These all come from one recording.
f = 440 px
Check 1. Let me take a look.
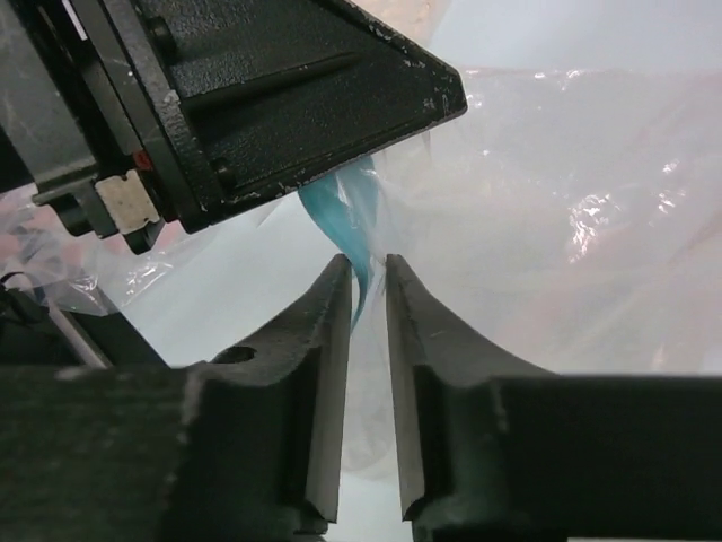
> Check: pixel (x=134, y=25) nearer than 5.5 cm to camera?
nope
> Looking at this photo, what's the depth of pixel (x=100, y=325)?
38 cm
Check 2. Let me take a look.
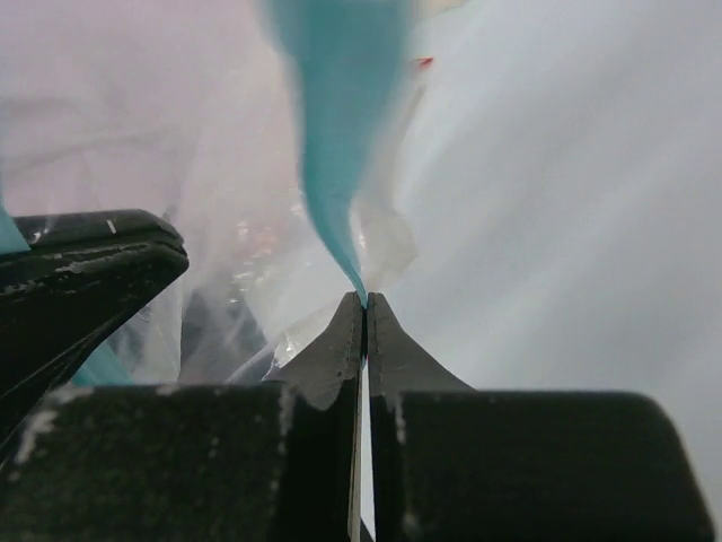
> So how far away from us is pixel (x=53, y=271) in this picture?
8 cm
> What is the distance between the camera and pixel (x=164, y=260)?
10 cm
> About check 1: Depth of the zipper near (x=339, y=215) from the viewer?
14 cm
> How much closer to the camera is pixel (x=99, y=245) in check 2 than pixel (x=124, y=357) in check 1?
27 cm
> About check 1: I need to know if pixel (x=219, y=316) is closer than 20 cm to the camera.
nope
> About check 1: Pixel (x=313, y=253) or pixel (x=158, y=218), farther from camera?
pixel (x=313, y=253)
